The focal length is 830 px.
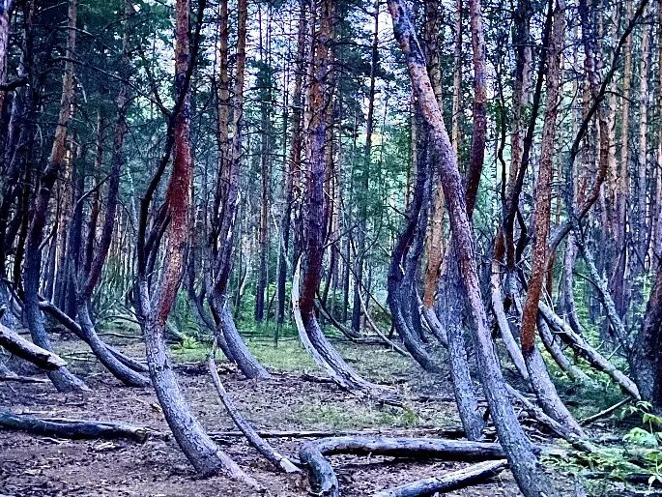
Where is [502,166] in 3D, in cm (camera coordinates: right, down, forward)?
(225, -108, 1112)

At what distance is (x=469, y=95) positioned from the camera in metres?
23.2

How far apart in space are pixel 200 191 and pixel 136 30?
73.7ft

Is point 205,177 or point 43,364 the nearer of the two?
point 43,364

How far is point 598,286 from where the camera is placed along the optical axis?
482 inches

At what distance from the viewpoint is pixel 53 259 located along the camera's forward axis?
26.1 m

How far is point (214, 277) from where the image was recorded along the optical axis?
15927mm

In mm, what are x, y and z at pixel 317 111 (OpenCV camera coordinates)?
(-272, -2663, 16202)

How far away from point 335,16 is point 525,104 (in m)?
6.76

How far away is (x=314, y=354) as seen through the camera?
15843 mm

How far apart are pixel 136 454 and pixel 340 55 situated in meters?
18.1

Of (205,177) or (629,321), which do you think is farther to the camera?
(205,177)

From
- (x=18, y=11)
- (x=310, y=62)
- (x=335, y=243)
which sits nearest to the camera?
(x=18, y=11)

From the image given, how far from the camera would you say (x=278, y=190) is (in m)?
44.2

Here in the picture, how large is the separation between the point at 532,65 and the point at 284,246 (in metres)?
10.5

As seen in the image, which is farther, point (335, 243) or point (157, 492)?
point (335, 243)

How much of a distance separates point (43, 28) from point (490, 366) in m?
11.7

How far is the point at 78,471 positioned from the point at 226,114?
6.35 m

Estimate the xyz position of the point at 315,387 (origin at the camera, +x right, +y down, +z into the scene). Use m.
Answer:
(-0.29, 2.49, 15.04)

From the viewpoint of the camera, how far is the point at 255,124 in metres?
23.1

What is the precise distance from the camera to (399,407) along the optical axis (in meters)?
12.8

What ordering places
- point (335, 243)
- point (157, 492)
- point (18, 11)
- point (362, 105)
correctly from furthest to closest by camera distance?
point (362, 105) > point (335, 243) > point (18, 11) > point (157, 492)

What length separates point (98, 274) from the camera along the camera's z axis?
19.2 m
